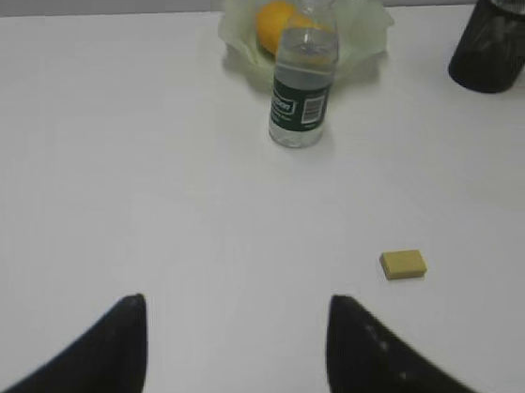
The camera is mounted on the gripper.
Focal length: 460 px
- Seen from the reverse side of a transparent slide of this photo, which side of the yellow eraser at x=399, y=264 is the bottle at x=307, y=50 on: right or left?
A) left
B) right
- B) right
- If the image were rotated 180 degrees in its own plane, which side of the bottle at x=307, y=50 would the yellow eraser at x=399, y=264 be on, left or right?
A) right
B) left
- B) left
